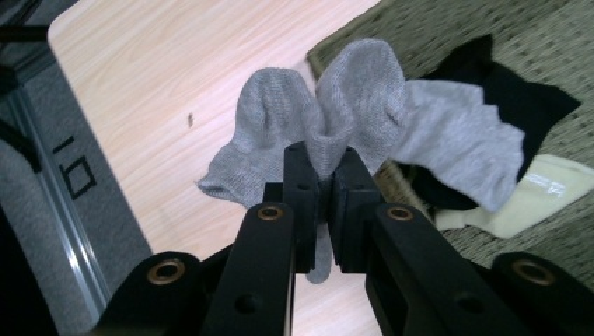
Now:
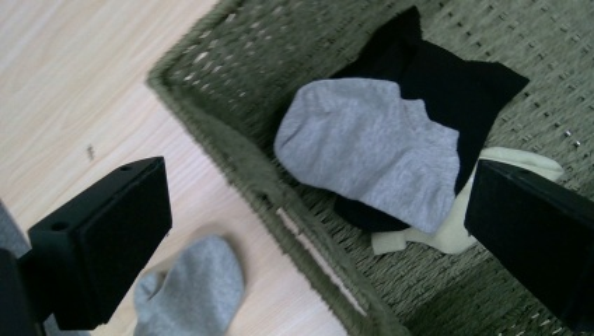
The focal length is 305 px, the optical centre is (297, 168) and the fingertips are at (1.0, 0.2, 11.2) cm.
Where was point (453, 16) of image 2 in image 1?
[519, 46]
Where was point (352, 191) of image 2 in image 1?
[438, 166]
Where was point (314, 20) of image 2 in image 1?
[413, 33]
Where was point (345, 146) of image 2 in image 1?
[433, 132]
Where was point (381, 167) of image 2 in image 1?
[461, 152]
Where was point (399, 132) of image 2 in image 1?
[479, 126]
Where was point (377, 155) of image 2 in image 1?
[459, 142]
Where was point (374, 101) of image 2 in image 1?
[460, 100]
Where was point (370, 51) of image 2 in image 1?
[448, 64]
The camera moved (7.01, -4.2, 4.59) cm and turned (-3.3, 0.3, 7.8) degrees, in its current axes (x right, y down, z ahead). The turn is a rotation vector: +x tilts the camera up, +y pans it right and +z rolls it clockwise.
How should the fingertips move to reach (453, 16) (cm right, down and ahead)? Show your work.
Same point in image 1: (519, 46)
Lens distortion: small
With the camera's turn undone = (519, 46) rotated by (3.3, -0.3, -7.8) degrees = (503, -4)
Disparity in x = 503 - 453 = 50 px
Pixels from centre = 503 - 297 = 206 px
Depth = (focal length · move right - pixels from centre · move ahead) / disparity = (305 · 7.01 - 206 · 4.59) / 50 = (2138.05 - 945.54) / 50 = 1192.51 / 50 = 23.9 cm
Right of the camera ≈ 12.4 cm
Down from the camera ≈ -12.1 cm
From the fingertips = (right, down, depth) - fingertips = (12.4, -12.1, 23.9) - (1.0, 0.2, 11.2) = (11.4, -12.3, 12.7) cm
Between the fingers? no
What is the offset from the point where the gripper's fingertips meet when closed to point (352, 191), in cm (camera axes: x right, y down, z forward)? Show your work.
Same point in image 1: (438, 166)
Lens distortion: small
With the camera's turn undone = (438, 166) rotated by (3.3, -0.3, -7.8) degrees = (434, 129)
Disparity in x = 434 - 352 = 82 px
Pixels from centre = 434 - 297 = 137 px
Depth = (focal length · move right - pixels from centre · move ahead) / disparity = (305 · 7.01 - 137 · 4.59) / 82 = (2138.05 - 628.83) / 82 = 1509.22 / 82 = 18.4 cm
Right of the camera = (x - centre x) · depth / focal length = (352 - 297) · 18.4 / 305 = 3.3 cm
Down from the camera = (y - centre y) · depth / focal length = (191 - 168) · 18.4 / 305 = 1.4 cm
From the fingertips = (right, down, depth) - fingertips = (3.3, 1.4, 18.4) - (1.0, 0.2, 11.2) = (2.3, 1.2, 7.2) cm
Between the fingers? no
